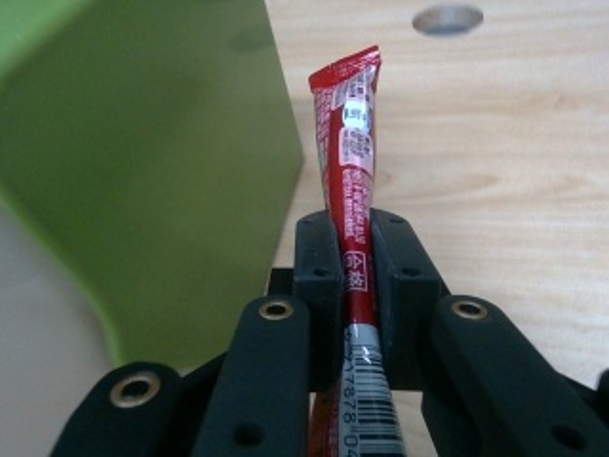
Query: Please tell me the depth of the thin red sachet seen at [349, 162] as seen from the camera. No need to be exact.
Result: ~5 in
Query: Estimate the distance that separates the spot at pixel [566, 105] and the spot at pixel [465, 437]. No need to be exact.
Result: ~9 in
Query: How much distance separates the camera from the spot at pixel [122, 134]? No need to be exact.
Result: ~4 in
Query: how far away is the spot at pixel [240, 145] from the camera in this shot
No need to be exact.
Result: ~6 in
